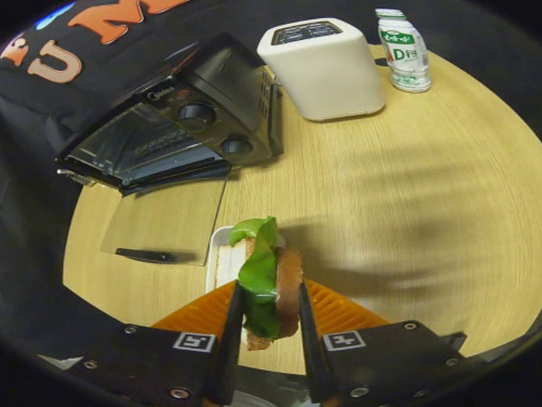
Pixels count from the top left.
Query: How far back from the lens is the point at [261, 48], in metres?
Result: 0.222 metres
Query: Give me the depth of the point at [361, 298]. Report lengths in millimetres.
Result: 222 millimetres
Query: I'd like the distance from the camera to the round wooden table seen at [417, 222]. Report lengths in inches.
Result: 8.8 inches
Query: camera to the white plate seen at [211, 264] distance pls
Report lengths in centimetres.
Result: 24.4 centimetres
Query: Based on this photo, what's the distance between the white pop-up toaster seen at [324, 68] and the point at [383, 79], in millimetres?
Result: 164 millimetres
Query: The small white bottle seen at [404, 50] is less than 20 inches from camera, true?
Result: Yes
